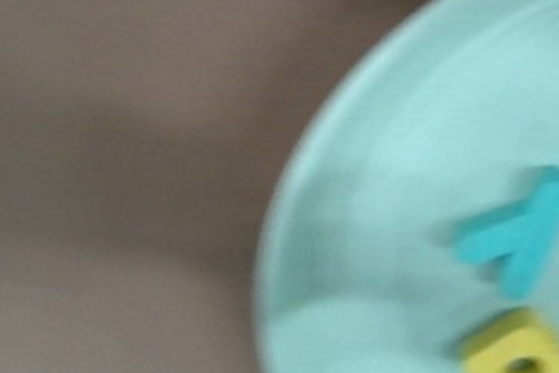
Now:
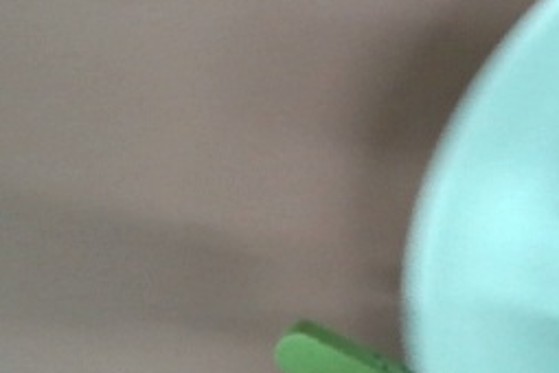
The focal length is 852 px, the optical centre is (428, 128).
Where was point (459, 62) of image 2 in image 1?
[321, 95]
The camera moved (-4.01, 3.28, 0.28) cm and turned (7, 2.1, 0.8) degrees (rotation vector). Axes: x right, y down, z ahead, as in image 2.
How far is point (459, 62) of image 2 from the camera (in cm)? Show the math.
Match in image 1: (321, 95)
Lens distortion: small
Corrected for the turn = (321, 95) rotated by (-7, -2.1, -0.8) degrees = (289, 201)
Shift in x = 289 - 459 = -170 px
Pixels from centre = 289 - 428 = -139 px
Depth = (focal length * move right - pixels from centre * move ahead) / shift = (852 * (-4.01) - (-139) * 0.28) / (-170) = (-3416.52 - (-38.92)) / (-170) = -3377.6 / (-170) = 19.9 cm
